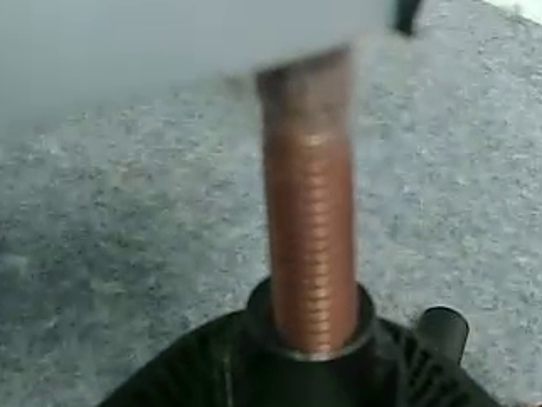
**Question:** Camera-wise, the spot at pixel x=396, y=103 or the spot at pixel x=32, y=160, which is closer?
**Answer:** spot at pixel x=32, y=160

**Question:** distance the spot at pixel x=519, y=130 and the spot at pixel x=61, y=367
(Unit: centimetres)
**Answer:** 24.2

**Question:** Give me the range from the camera to the spot at pixel x=61, y=367. (Unit: centimetres)
**Answer:** 25.2

**Question:** Depth of the spot at pixel x=241, y=179 from the viewer? (Unit: centimetres)
**Answer:** 33.1

